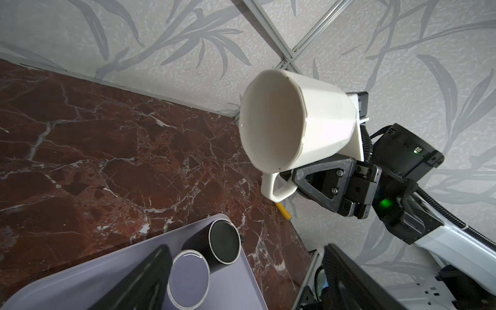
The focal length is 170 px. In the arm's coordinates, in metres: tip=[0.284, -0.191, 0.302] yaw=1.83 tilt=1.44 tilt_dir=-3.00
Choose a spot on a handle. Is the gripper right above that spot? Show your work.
Handle: pixel (283, 193)
Where the gripper would land: below the picture
Gap right in the picture ≈ 0.062 m
Gap up in the picture ≈ 0.083 m
Picture right, in the arm's axes = (cos(yaw), sin(yaw)) = (cos(1.83), sin(1.83)) = (-0.256, 0.967)
Picture up, in the arm's axes = (-sin(yaw), cos(yaw)) = (-0.967, -0.256)
Move = gap right × picture right + gap up × picture up = 0.062 × (-0.256, 0.967) + 0.083 × (-0.967, -0.256) = (-0.096, 0.039) m
New position = tip + move = (0.284, -0.191) + (-0.096, 0.039) = (0.188, -0.152) m
Length of the move = √((-0.096)² + 0.039²) = 0.104 m
Lined up (within 0.02 m)? 0.104 ≥ 0.02, so no
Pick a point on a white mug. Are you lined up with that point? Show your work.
White mug: pixel (298, 114)
Where the gripper would land: below the picture
Gap right in the picture ≈ 0.000 m
Gap up in the picture ≈ 0.075 m
Picture right, in the arm's axes = (cos(yaw), sin(yaw)) = (cos(1.83), sin(1.83)) = (-0.256, 0.967)
Picture up, in the arm's axes = (-sin(yaw), cos(yaw)) = (-0.967, -0.256)
Move = gap right × picture right + gap up × picture up = 0.000 × (-0.256, 0.967) + 0.075 × (-0.967, -0.256) = (-0.073, -0.019) m
New position = tip + move = (0.284, -0.191) + (-0.073, -0.019) = (0.211, -0.210) m
Length of the move = √((-0.073)² + (-0.019)²) = 0.075 m
Lined up (within 0.02 m)? 0.075 ≥ 0.02, so no
